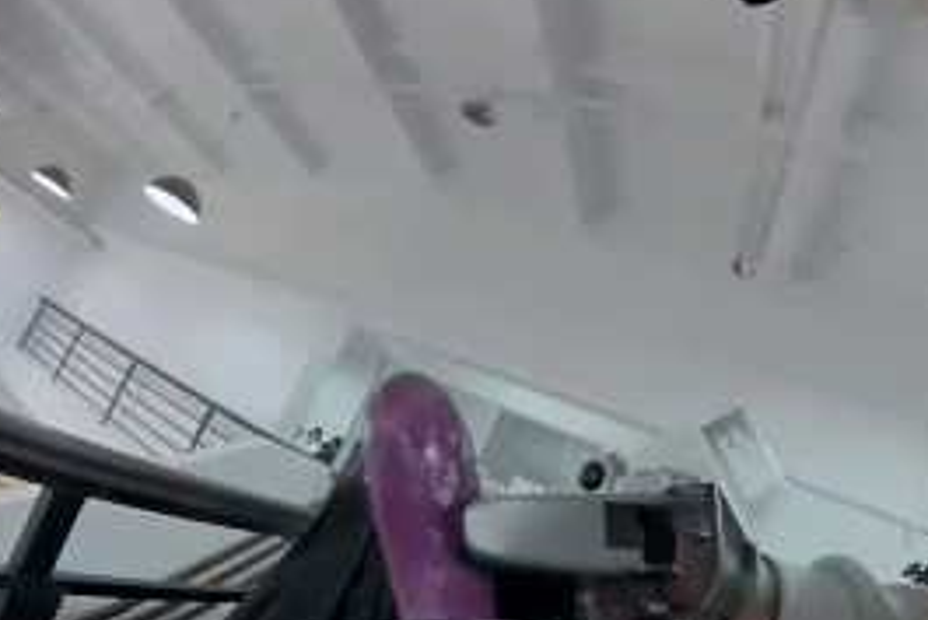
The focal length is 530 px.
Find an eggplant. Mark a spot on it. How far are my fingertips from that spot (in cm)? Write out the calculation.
Where the fingertips would meet: pixel (476, 607), depth ≈ 11.0 cm
Eggplant: pixel (421, 492), depth ≈ 19.4 cm
Ahead = object depth − fingertip depth = 19.4 − 11.0 = 8.4 cm
Right of the fingertips ≈ -1.5 cm
Down from the fingertips ≈ -0.5 cm
Distance = √(ahead² + right² + down²) = √(8.4² + (-1.5)² + (-0.5)²) = 8.5 cm
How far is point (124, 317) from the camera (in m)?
5.730
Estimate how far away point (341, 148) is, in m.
4.779
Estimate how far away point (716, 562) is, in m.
0.208
